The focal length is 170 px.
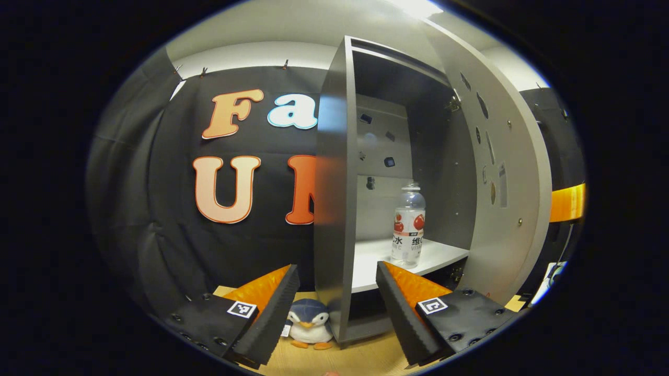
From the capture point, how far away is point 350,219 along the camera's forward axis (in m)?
0.216

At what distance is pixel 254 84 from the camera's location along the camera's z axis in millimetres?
649

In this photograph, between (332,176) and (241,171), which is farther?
(241,171)

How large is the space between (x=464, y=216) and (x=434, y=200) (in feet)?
0.476

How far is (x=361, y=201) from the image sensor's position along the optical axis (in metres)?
0.559

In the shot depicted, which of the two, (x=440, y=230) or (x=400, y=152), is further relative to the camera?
(x=400, y=152)

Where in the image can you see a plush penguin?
(309, 326)

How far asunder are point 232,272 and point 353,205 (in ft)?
2.392

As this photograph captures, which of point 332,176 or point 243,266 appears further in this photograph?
point 243,266

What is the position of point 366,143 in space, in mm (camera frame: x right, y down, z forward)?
(124, -196, 588)

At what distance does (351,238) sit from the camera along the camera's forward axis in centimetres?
21.6

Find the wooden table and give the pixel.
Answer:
[355, 360]

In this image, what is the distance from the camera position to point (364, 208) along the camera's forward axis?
55.9cm

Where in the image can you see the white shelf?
(376,258)

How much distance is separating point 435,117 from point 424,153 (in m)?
0.167

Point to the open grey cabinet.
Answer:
(334, 188)

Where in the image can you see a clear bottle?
[408,224]

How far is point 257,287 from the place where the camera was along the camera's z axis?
0.093 metres

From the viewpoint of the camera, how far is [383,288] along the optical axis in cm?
10.7

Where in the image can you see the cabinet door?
(502, 172)

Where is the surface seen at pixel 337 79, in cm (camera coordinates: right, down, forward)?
(0.9, -28.0, 29.3)

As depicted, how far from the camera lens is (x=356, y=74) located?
429mm

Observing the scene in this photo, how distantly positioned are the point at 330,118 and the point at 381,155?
12.64 inches
